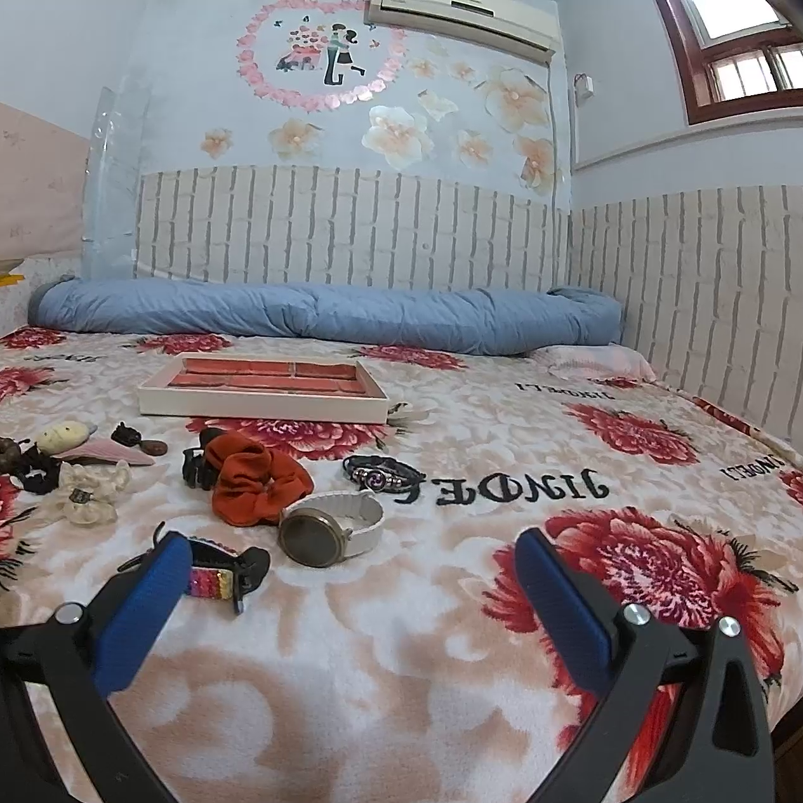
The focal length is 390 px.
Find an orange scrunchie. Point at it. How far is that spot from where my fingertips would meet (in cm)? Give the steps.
Where the fingertips would meet: at (354, 524), depth ≈ 12.9 cm
Orange scrunchie: at (254, 483), depth ≈ 28.2 cm
Ahead = object depth - fingertip depth = 28.2 - 12.9 = 15.3 cm
Right of the fingertips ≈ -7.3 cm
Down from the fingertips ≈ 1.3 cm
Total distance = √(ahead² + right² + down²) = √(15.3² + (-7.3)² + 1.3²) = 17.0 cm
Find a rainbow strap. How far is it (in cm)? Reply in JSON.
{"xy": [216, 581], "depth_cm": 18.9}
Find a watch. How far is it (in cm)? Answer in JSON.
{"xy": [327, 525], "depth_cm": 24.0}
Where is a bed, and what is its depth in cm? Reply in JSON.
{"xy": [412, 622], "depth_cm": 19.5}
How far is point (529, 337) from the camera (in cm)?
106.7
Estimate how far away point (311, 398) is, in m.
0.490
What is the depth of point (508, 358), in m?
1.122
